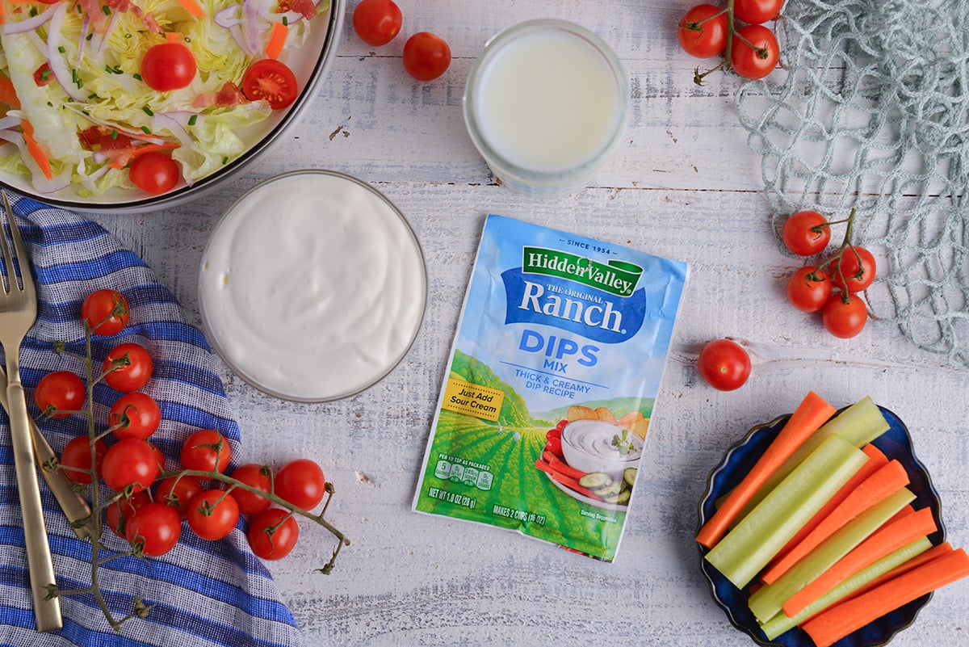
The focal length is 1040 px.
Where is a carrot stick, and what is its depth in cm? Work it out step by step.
Location: (766, 465)
Edges: (701, 543), (823, 401)
Apparent size = sqrt((823 - 701)**2 + (543 - 401)**2) = 187 px
Real size ~ 8.6 cm
Depth = focal length * real size / apparent size = 1040 * 8.6 / 187 = 47.8 cm
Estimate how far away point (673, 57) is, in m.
0.505
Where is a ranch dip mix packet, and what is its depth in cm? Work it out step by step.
Location: (551, 387)
Edges: (515, 529), (588, 238)
Apparent size = sqrt((588 - 515)**2 + (529 - 238)**2) = 300 px
Real size ~ 14.5 cm
Depth = focal length * real size / apparent size = 1040 * 14.5 / 300 = 50.3 cm
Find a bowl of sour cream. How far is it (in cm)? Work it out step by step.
Location: (311, 287)
Edges: (286, 399), (338, 174)
Apparent size = sqrt((338 - 286)**2 + (399 - 174)**2) = 231 px
Real size ~ 10.2 cm
Depth = focal length * real size / apparent size = 1040 * 10.2 / 231 = 45.9 cm
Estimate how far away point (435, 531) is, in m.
0.501
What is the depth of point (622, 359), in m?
0.500
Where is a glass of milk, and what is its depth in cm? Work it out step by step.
Location: (547, 107)
Edges: (541, 195), (552, 19)
Apparent size = sqrt((552 - 541)**2 + (195 - 19)**2) = 176 px
Real size ~ 7.9 cm
Depth = focal length * real size / apparent size = 1040 * 7.9 / 176 = 46.7 cm
